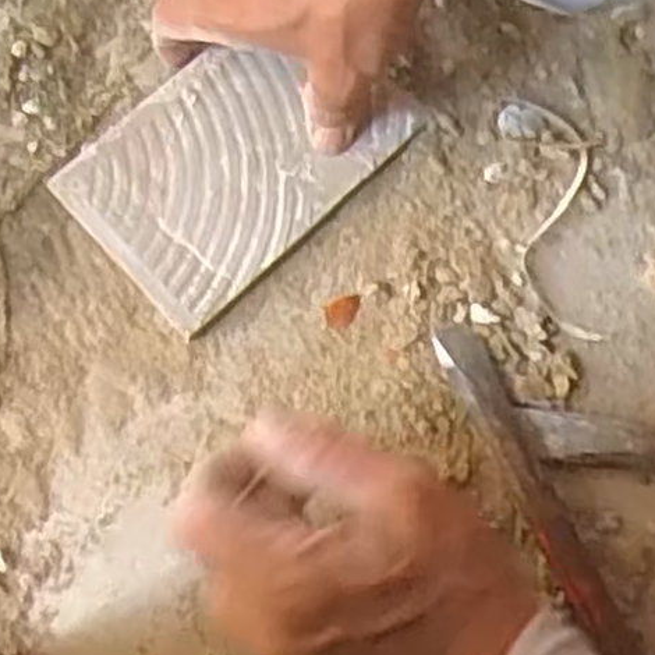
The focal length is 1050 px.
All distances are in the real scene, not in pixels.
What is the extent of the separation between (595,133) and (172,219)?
19.8cm

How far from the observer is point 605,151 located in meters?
0.480

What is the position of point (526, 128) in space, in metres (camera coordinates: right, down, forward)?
(0.090, -0.090, 0.475)

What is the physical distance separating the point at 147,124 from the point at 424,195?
130 millimetres

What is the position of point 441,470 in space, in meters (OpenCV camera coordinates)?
(0.046, 0.057, 0.446)

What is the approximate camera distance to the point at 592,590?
16.50 inches

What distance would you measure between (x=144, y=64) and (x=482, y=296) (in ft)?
0.628

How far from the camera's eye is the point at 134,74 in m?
0.487

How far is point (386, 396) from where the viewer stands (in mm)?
455

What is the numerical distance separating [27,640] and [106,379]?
0.349 ft

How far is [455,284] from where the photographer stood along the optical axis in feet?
1.512

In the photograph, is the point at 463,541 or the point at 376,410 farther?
the point at 376,410

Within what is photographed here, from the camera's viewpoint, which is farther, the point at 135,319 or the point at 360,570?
the point at 135,319

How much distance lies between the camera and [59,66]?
19.03 inches

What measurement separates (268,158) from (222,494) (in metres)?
0.174

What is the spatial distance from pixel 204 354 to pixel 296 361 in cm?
4.0

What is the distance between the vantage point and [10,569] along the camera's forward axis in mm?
438

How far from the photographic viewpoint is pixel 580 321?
0.463 m

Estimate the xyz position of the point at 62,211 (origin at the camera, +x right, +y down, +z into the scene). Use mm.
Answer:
(-120, -52, 469)

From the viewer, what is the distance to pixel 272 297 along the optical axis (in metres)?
0.466

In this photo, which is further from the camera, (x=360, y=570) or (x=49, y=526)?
(x=49, y=526)
